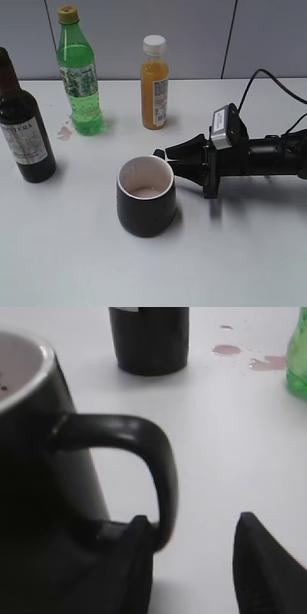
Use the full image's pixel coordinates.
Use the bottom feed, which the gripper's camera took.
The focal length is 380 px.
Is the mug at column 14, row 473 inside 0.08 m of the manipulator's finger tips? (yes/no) Yes
